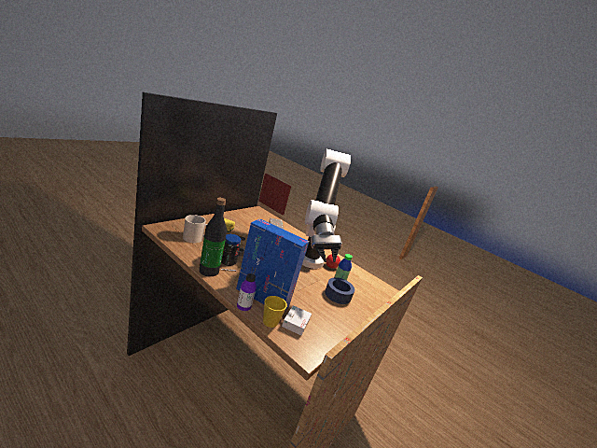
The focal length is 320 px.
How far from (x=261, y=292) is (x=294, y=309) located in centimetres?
12.8

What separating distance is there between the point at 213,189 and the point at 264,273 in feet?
2.413

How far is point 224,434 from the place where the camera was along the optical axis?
1.496m

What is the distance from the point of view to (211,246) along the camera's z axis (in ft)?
3.766

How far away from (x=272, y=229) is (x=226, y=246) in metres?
0.287

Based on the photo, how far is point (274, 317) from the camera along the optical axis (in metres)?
1.020

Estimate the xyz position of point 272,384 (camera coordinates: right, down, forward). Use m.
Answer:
(-0.145, 0.902, 1.806)

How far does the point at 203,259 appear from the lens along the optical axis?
1.176 m

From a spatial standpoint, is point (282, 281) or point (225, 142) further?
point (225, 142)

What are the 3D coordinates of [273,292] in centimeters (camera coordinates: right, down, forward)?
(-8.5, 23.6, 110.1)

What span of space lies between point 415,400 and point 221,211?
1.714 m

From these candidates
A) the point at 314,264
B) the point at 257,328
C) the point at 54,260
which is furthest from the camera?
the point at 54,260

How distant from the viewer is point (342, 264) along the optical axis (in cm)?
133.4

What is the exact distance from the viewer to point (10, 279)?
6.550 ft

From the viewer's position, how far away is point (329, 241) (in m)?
1.161

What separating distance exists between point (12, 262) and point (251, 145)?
1.827 m

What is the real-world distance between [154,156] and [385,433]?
1.801 m

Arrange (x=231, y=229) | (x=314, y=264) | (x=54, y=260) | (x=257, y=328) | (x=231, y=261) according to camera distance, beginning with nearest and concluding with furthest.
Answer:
(x=257, y=328), (x=231, y=261), (x=314, y=264), (x=231, y=229), (x=54, y=260)

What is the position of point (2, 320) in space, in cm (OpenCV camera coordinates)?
(-159.8, 52.1, 172.8)

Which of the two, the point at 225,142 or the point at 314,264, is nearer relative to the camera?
the point at 314,264

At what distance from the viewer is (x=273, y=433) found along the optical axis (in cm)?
155.9

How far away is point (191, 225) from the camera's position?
134.6 centimetres
